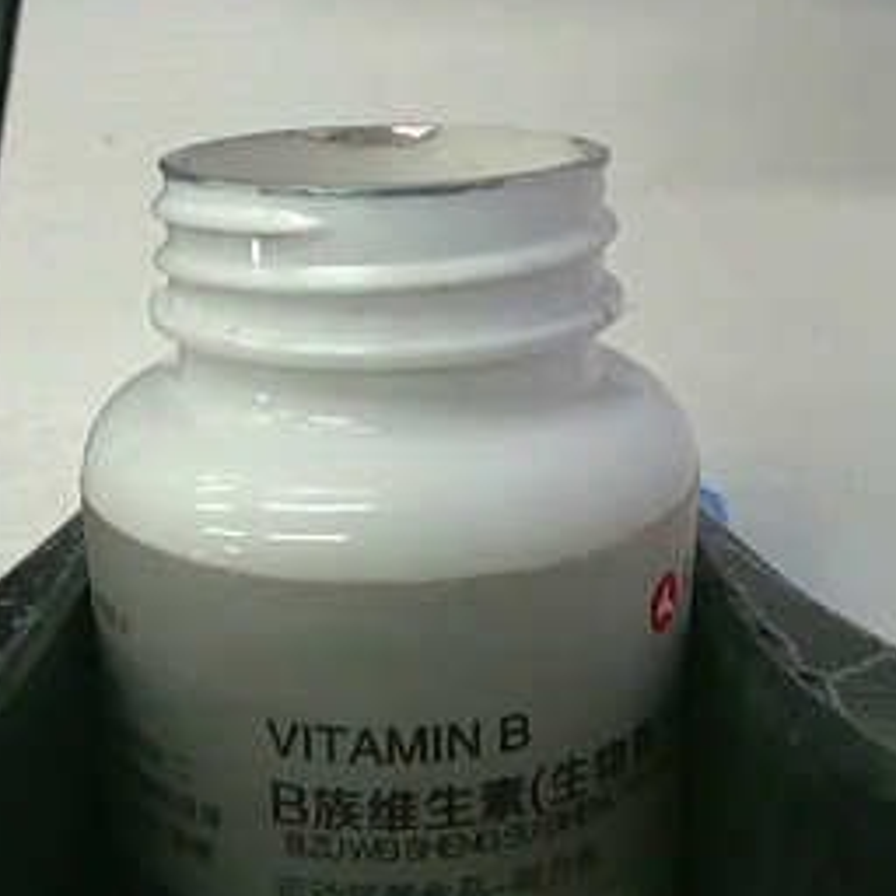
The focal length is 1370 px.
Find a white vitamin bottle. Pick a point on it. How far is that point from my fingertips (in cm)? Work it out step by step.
Where the fingertips would meet: pixel (402, 513), depth ≈ 14.9 cm
White vitamin bottle: pixel (393, 509), depth ≈ 9.1 cm
Ahead = object depth - fingertip depth = 9.1 - 14.9 = -5.8 cm
Right of the fingertips ≈ 0.0 cm
Down from the fingertips ≈ -0.7 cm
Total distance = √(ahead² + right² + down²) = √((-5.8)² + 0.0² + (-0.7)²) = 5.8 cm
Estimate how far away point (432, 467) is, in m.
0.093
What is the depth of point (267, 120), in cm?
38.9
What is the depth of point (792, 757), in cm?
8.7
